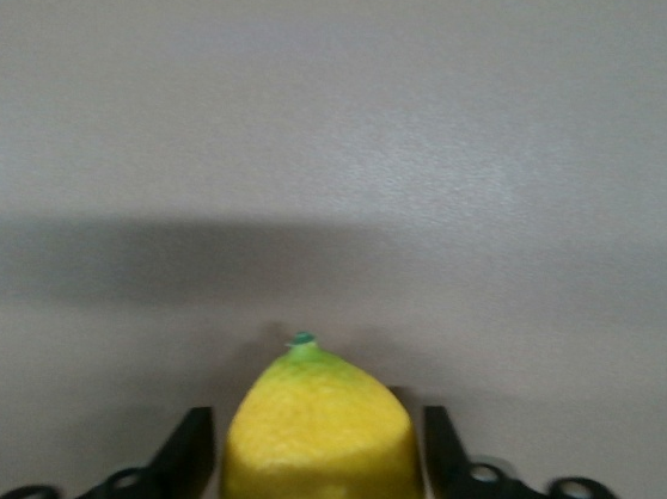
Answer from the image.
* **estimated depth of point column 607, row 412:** 163 millimeters
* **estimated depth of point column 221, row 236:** 157 millimeters
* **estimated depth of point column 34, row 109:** 153 millimeters
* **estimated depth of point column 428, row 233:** 157 millimeters
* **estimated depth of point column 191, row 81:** 153 millimeters
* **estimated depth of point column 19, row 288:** 157 millimeters
